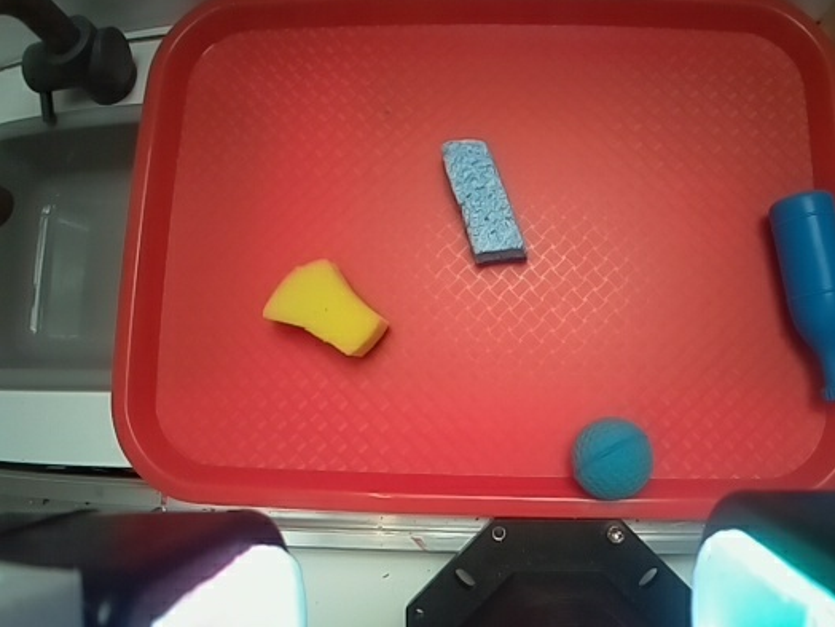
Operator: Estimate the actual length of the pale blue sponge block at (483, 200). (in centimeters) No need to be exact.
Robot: Estimated 7 cm.
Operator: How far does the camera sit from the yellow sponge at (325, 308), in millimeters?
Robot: 271 mm.
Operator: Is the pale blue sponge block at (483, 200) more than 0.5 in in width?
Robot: Yep.
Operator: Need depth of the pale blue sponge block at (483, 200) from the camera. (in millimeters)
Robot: The depth is 284 mm.
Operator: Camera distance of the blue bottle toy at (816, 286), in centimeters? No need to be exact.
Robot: That's 26 cm.
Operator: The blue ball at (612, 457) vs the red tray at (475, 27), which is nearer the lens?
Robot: Closer: the blue ball
